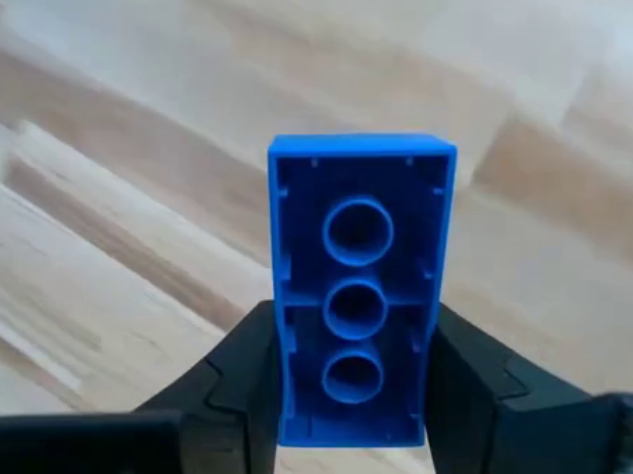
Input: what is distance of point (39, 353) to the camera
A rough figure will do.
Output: It's roughly 28 cm from the lens.
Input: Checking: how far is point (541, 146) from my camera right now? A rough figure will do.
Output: About 21 cm.
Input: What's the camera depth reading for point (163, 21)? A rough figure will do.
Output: 25 cm.
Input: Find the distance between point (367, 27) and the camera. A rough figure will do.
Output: Somewhere near 23 cm.
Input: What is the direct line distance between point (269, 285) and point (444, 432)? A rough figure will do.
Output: About 18 cm, straight-line.
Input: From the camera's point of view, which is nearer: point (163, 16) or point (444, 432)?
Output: Point (444, 432), by the look of it.
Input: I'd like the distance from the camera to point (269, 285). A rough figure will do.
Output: Somewhere near 24 cm.
